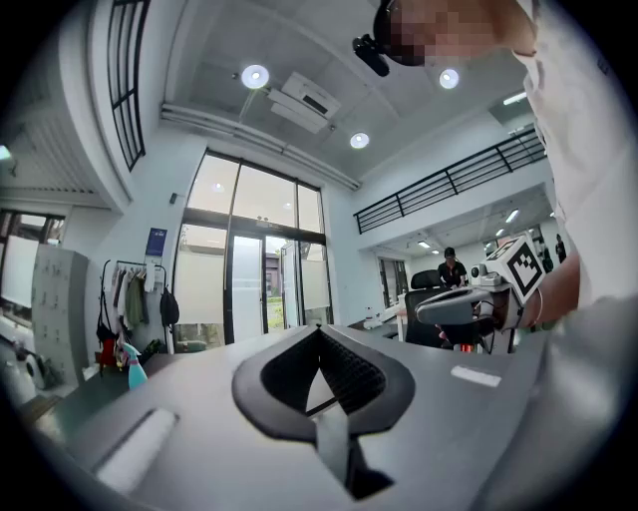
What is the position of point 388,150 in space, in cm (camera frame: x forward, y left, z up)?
(400.6, -219.8, 321.9)

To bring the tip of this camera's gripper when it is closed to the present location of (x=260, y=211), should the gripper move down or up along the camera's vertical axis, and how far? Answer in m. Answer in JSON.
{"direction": "up", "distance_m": 0.979}

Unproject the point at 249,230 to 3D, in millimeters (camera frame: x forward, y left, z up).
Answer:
(2938, 1431, 445)

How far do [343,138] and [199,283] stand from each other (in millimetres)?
5211

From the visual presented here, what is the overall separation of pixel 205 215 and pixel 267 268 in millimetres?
1711

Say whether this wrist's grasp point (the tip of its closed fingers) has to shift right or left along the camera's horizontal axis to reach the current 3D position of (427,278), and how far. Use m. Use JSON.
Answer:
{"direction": "right", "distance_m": 1.050}

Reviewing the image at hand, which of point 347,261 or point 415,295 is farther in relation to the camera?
point 347,261

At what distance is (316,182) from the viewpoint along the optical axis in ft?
14.59

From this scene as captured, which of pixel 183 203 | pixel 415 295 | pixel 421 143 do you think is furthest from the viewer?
pixel 421 143

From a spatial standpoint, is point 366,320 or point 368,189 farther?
point 368,189

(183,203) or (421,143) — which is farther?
(421,143)

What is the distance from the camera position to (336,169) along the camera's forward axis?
4.53 metres

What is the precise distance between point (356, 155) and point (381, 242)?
9.766 feet

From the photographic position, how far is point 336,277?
380.1 cm

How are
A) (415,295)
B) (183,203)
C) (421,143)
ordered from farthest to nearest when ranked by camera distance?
(421,143)
(183,203)
(415,295)

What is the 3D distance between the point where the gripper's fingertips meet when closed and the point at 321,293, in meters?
3.77

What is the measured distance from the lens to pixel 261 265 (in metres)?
2.97

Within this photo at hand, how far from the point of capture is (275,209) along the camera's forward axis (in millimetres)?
3536

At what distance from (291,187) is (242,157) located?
1523mm

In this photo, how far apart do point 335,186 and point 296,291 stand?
3.63m

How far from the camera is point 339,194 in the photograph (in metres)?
4.83

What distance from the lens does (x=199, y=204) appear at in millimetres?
2425

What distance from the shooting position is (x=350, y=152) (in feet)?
14.23

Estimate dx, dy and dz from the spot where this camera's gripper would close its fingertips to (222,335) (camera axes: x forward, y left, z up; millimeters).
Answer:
(2078, 1701, -1434)

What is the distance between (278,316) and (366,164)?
5.41 meters

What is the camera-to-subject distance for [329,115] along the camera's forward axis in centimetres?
288.8

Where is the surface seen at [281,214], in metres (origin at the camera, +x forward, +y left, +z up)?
(3.608, 0.924, 0.929)
